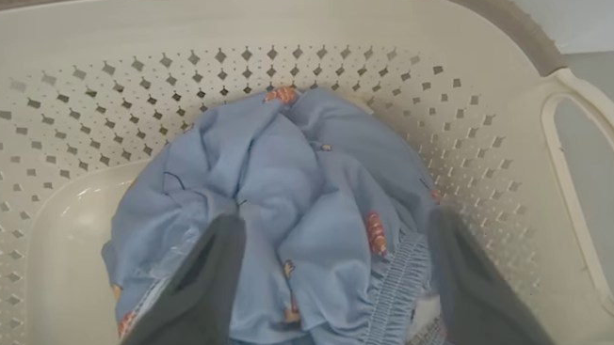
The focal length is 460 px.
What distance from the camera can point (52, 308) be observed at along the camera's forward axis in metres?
0.266

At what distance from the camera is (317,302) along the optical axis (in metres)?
0.172

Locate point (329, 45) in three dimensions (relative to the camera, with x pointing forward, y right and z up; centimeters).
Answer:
(22.9, 1.1, 6.4)

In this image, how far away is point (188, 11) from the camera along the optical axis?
0.640ft

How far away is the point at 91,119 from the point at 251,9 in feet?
0.357

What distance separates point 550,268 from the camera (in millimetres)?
205

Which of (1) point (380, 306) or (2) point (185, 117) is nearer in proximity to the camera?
(1) point (380, 306)

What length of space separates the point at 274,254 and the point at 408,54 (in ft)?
0.402

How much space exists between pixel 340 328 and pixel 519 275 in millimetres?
107

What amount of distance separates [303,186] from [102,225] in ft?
0.465

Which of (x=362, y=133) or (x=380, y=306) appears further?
(x=362, y=133)

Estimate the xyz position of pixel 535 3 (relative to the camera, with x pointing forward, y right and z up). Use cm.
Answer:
(26.0, 13.7, 10.2)

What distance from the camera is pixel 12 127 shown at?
226mm

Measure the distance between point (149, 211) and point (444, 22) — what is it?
15.7 centimetres

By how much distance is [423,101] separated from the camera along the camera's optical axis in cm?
25.7

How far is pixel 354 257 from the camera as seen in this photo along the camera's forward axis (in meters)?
0.182

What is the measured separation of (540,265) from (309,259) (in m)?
0.113

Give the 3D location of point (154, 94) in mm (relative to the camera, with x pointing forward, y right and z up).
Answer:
(247, -79, 41)

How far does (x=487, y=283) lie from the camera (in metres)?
0.072

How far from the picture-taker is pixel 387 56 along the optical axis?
235mm
